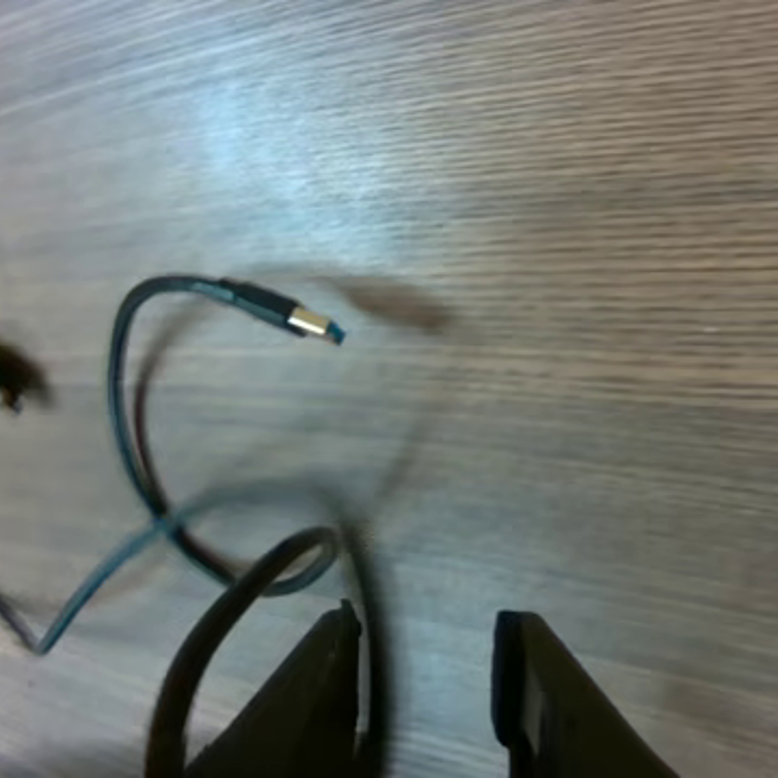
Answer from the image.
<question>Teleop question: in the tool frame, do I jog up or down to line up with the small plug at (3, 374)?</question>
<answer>down</answer>
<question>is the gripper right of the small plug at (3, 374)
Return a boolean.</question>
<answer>true</answer>
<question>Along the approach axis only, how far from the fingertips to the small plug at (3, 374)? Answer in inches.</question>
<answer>8.0 in</answer>
